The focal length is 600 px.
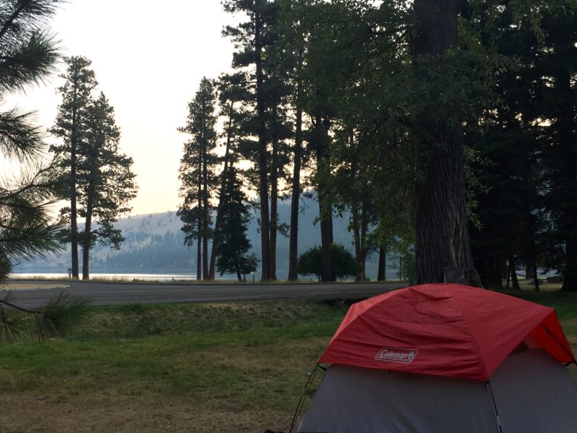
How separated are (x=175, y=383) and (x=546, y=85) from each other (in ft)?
84.7

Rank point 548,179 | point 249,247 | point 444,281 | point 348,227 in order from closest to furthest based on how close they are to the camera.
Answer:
point 444,281
point 348,227
point 548,179
point 249,247

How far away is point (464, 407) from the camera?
5.92 meters

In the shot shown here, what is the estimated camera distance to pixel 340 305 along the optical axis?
21941 mm

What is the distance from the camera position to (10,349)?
12.7 meters

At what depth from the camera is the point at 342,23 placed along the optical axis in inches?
482

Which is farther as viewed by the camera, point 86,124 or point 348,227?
point 86,124

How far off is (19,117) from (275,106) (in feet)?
111

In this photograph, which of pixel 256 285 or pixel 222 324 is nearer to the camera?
pixel 222 324

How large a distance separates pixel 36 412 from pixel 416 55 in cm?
881

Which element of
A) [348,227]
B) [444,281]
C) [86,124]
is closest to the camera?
[444,281]

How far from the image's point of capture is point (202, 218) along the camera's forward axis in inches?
1991

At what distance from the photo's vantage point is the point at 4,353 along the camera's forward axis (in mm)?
12333

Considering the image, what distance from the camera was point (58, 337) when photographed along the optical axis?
5.47m

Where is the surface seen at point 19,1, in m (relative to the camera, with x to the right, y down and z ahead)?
(-2.18, -1.74, 4.84)

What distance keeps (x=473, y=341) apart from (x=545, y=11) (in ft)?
35.4

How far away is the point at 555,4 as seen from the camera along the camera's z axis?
12796 millimetres

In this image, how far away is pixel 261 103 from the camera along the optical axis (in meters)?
37.5

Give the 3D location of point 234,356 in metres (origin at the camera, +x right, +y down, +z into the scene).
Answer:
(-1.17, 3.01, 12.74)

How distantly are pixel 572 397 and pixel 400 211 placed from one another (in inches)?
238

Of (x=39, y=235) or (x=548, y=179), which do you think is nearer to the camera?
(x=39, y=235)

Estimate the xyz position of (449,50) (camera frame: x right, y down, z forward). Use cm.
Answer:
(272, -280, 1026)

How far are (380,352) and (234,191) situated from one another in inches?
1761
